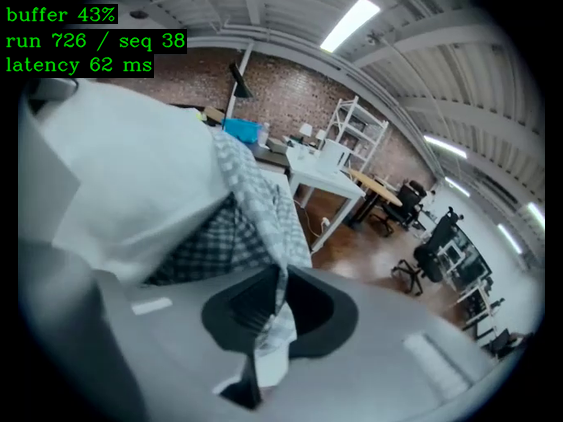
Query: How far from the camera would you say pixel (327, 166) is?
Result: Pixel (327, 166) sits about 2.6 feet away.
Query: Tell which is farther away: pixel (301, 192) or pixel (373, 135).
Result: Looks like pixel (373, 135).
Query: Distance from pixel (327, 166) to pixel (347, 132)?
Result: approx 8.4 feet
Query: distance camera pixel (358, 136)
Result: 8.1 feet or so.
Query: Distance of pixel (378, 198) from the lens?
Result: Somewhere near 5.6 feet.
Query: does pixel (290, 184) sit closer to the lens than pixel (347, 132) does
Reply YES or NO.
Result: YES
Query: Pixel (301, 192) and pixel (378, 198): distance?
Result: Around 4.3 feet, point to point.
